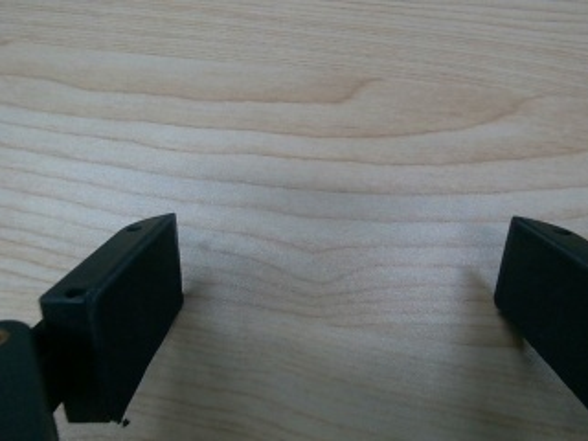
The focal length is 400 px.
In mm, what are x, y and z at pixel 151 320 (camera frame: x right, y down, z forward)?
(-28, 20, 79)

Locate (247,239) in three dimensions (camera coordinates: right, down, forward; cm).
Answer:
(-1.3, 0.5, 11.3)

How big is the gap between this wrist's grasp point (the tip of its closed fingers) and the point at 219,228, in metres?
0.032

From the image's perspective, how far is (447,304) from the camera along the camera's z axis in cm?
10.5

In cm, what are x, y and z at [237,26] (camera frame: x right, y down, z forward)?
(-2.1, -7.4, 15.1)

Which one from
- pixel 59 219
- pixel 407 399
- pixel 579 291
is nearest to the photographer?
pixel 579 291

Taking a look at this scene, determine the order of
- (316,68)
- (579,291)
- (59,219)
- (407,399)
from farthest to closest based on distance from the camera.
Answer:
(316,68) > (59,219) > (407,399) > (579,291)

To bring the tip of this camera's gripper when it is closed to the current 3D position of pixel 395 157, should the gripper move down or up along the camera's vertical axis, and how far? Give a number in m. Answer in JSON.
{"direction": "up", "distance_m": 0.026}

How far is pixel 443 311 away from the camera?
104 mm

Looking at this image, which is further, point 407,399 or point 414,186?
point 414,186

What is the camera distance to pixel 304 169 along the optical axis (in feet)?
0.402

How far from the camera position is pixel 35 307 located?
4.20 inches

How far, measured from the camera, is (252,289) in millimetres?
108

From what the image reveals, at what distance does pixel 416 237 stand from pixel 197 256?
62 millimetres

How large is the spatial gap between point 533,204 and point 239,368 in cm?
9.5

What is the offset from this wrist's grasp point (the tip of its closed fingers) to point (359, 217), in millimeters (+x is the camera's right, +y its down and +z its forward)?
(9, -7, 3)

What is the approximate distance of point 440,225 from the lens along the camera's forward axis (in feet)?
0.375

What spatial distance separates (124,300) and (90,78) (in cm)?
10.5

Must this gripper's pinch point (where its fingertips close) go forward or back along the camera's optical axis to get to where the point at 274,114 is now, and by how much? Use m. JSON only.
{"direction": "forward", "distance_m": 0.020}

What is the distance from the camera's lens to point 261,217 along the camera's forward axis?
4.58 inches

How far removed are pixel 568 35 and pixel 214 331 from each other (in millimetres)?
164

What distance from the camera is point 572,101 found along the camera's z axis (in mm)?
133

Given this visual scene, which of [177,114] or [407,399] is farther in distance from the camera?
[177,114]

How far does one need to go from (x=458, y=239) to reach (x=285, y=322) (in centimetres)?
5.4

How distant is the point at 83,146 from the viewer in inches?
5.05

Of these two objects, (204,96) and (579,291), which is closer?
(579,291)
